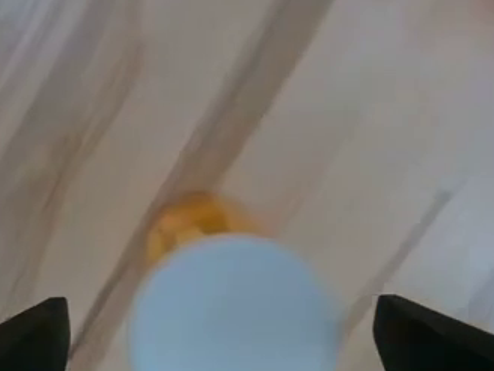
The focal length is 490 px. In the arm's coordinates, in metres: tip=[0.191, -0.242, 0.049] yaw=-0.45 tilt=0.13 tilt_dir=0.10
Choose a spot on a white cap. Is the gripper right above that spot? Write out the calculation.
White cap: at (234, 328)
Going straight down, the gripper lands at: (227, 319)
Error right in the picture: about 0.001 m
Error up in the picture: about -0.003 m
Picture right, in the arm's axes = (cos(yaw), sin(yaw)) = (cos(-0.45), sin(-0.45)) = (0.900, -0.435)
Picture up, in the arm's axes = (-sin(yaw), cos(yaw)) = (0.435, 0.900)
Move = error right * picture right + error up * picture up = 0.001 * (0.900, -0.435) + (-0.003) * (0.435, 0.900) = (0.000, -0.003) m
Target = tip + move = (0.191, -0.242) + (0.000, -0.003) = (0.191, -0.245) m
Distance to move = sqrt(0.000^2 + (-0.003)^2) = 0.003 m
Lined up (within 0.02 m)? 0.003 < 0.02, so yes
